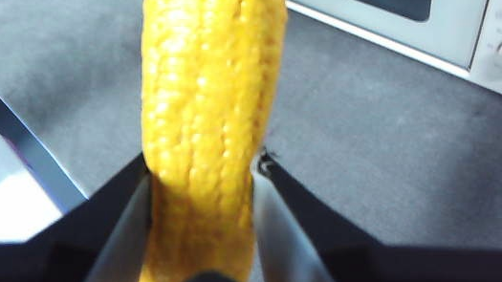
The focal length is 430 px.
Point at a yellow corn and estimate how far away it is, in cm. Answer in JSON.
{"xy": [213, 6], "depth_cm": 10.4}
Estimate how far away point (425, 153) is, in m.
0.338
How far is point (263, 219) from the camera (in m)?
0.110
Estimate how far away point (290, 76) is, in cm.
41.2
